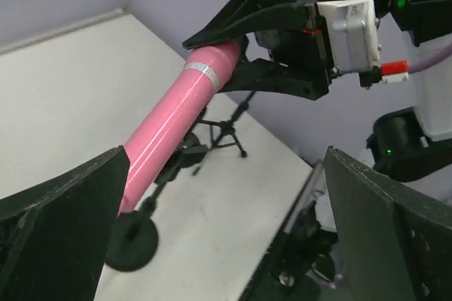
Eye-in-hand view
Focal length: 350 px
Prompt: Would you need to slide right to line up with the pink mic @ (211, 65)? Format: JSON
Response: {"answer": false}

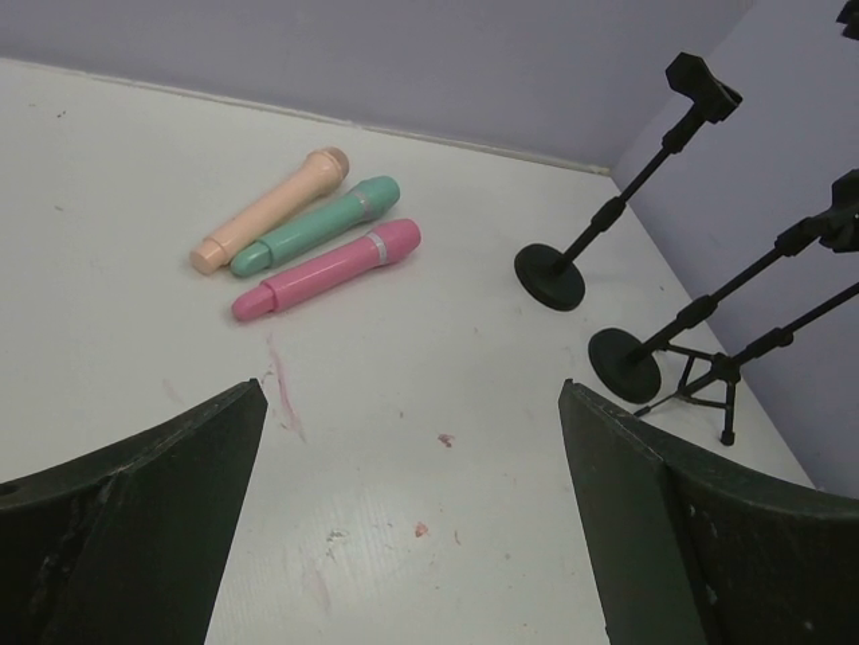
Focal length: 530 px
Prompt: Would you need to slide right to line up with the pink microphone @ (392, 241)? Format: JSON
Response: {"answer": false}

